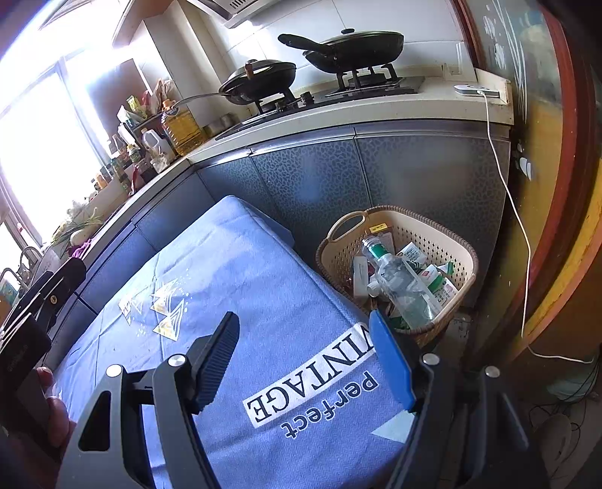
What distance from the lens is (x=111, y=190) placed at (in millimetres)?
966

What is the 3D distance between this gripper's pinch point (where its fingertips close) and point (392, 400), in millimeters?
129

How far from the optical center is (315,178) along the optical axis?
0.66 metres

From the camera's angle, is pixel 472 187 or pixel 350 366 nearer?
pixel 350 366

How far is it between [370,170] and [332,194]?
0.508ft

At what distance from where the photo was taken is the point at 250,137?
0.62 metres

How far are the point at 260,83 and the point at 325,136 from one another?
38.7 cm

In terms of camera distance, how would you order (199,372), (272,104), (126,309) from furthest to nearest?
(272,104), (126,309), (199,372)

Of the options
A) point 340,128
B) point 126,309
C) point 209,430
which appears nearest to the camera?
point 209,430

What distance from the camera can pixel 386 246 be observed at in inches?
19.71

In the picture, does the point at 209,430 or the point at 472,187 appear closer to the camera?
the point at 209,430

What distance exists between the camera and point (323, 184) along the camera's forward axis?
660mm

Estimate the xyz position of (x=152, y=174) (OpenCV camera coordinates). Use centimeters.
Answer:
(-83.1, -45.8, 102.4)

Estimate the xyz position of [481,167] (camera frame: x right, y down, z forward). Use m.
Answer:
(0.389, -0.195, 0.366)

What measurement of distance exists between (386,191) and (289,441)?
0.57 metres

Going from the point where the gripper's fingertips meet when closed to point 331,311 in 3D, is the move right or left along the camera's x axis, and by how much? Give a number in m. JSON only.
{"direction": "right", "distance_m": 0.030}

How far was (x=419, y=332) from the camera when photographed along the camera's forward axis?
0.896 ft

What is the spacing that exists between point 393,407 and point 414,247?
0.34 metres

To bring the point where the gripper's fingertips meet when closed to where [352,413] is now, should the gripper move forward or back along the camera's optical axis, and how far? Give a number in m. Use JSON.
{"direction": "forward", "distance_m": 0.043}

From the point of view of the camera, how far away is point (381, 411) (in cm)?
16.5

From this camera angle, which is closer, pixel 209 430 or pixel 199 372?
pixel 199 372

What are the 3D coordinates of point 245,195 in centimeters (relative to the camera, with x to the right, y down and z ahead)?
(-23.1, -24.9, 89.1)

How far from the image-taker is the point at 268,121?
61.2 centimetres

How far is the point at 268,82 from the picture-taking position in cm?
65.1

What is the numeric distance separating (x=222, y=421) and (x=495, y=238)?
0.70 meters

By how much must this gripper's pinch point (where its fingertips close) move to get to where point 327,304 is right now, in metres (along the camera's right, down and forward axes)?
(0.026, 0.016, 0.120)

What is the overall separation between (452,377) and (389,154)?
527 mm
